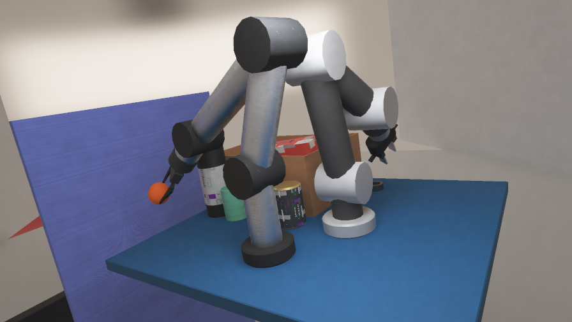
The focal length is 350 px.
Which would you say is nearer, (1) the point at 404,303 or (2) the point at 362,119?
(1) the point at 404,303

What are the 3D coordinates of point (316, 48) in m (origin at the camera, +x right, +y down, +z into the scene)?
(0.058, -0.210, 0.658)

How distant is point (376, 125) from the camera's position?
80.6 cm

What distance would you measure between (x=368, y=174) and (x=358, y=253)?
7.33 inches

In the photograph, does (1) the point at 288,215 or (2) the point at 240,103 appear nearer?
(2) the point at 240,103

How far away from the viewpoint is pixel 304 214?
915 mm

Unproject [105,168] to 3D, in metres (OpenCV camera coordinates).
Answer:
(-0.608, 0.025, 1.188)

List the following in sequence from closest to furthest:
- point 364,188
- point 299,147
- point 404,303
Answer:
1. point 404,303
2. point 364,188
3. point 299,147

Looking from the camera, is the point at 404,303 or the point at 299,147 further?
the point at 299,147

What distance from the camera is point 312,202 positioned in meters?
0.948

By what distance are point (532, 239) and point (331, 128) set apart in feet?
7.746

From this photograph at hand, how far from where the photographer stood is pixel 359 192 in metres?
0.779

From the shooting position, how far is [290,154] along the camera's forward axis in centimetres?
115.6

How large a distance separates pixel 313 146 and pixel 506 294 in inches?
61.23

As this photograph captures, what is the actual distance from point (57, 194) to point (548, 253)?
8.678ft

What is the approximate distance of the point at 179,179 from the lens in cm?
95.7

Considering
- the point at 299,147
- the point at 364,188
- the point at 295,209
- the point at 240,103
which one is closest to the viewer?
the point at 240,103

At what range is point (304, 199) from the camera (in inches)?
37.71

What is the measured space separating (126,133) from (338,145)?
840 mm

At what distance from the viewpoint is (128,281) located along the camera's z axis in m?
1.255

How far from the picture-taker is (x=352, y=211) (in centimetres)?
80.8

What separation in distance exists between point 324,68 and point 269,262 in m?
0.400

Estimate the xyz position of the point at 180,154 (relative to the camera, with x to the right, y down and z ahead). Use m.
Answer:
(-0.265, -0.015, 0.892)
